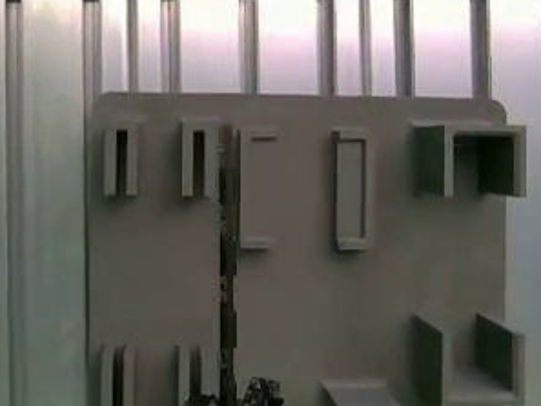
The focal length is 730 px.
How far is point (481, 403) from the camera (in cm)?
31.9
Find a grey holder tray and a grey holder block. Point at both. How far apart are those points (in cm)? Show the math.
Grey holder tray: pixel (370, 295), depth ≈ 35.7 cm
Grey holder block: pixel (487, 379), depth ≈ 33.4 cm
Offset across the image ≈ 6.0 cm
Depth offset = 35.7 - 33.4 = 2.3 cm
Total distance = sqrt(offset across the image^2 + depth offset^2) = sqrt(6.0^2 + 2.3^2) = 6.4 cm
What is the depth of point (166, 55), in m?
0.367
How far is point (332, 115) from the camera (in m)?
0.359
